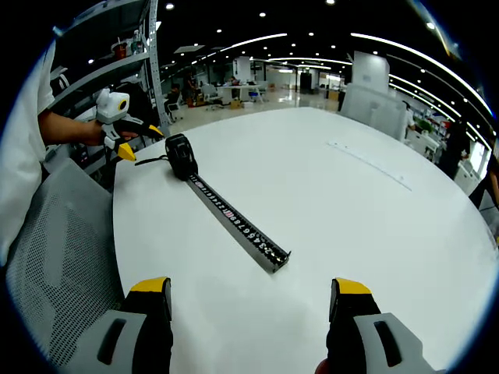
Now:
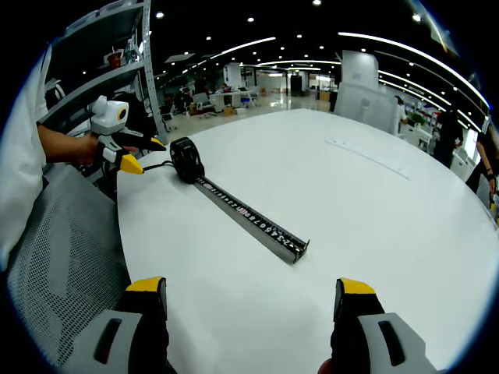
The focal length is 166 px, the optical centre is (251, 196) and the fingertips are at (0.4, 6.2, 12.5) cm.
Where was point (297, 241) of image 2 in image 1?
[278, 250]
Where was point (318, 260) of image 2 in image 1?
[298, 272]
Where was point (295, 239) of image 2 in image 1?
[276, 248]
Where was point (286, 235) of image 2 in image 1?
[268, 243]
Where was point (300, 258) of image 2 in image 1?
[280, 268]
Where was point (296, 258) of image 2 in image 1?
[275, 268]
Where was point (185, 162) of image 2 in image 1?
[178, 159]
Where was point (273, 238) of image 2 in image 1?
[255, 246]
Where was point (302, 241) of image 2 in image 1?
[284, 251]
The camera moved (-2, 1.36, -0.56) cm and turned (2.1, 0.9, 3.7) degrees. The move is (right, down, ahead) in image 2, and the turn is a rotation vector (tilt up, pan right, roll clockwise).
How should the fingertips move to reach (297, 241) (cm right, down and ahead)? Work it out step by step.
Match in image 1: (278, 250)
Lens distortion: small
Corrected for the turn = (278, 250) rotated by (-2.1, -0.9, -3.7) degrees = (279, 255)
Parallax in x = 279 - 297 = -18 px
Pixels from centre = 279 - 251 = 28 px
Depth = (focal length * move right - pixels from centre * move ahead) / parallax = (166 * (-2) - 28 * (-0.56)) / (-18) = (-332 - (-15.68)) / (-18) = -316.32 / (-18) = 17.6 cm
Right of the camera ~ 5.1 cm
Down from the camera ~ 4.9 cm
From the fingertips = (right, down, depth) - fingertips = (5.1, 4.9, 17.6) - (0.4, 6.2, 12.5) = (4.7, -1.3, 5.1) cm
Between the fingers? no
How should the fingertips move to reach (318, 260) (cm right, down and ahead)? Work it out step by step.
Match in image 1: (298, 272)
Lens distortion: too large to triangulate
Estimated depth ~ 16.5 cm
Right of the camera ~ 7.5 cm
Down from the camera ~ 7.1 cm
From the fingertips = (right, down, depth) - fingertips = (7.5, 7.1, 16.5) - (0.4, 6.2, 12.5) = (7.1, 0.9, 4.0) cm
Between the fingers? no
